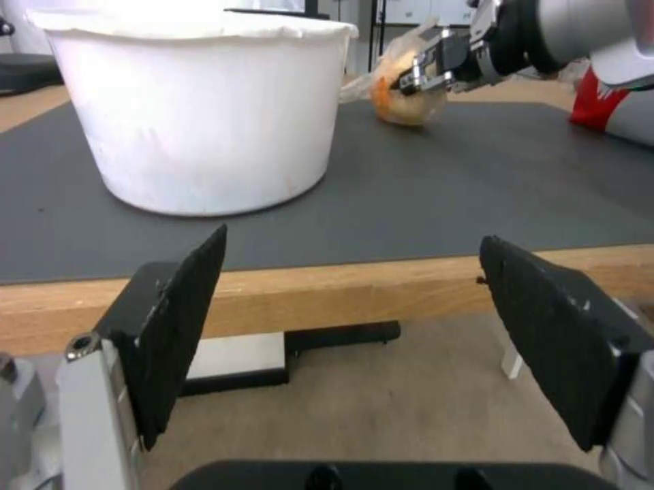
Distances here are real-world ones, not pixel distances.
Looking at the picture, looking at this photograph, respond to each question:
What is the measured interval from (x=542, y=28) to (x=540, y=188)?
0.350 ft

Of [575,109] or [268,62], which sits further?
[575,109]

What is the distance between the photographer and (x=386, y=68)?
1.358ft

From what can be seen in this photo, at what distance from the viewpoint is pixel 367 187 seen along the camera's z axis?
296 mm

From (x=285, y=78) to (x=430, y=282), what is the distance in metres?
0.14

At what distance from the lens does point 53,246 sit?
0.667 ft

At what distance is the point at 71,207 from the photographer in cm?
24.0

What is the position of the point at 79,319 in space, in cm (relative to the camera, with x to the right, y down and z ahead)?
(-13.1, 2.8, 17.4)

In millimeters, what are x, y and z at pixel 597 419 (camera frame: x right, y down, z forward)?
(63, 30, 77)

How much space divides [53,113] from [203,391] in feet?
2.79

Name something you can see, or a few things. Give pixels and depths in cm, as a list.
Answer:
- bowl (197, 102): 19.7 cm

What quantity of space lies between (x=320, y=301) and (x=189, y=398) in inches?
41.28

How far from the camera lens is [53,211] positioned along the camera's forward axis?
0.767 feet

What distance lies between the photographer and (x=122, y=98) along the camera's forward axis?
0.20 m

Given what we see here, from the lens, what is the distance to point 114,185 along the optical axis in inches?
9.56

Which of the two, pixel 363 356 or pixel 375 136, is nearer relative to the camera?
pixel 375 136

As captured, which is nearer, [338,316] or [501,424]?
[338,316]

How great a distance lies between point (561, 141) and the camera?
0.43 meters
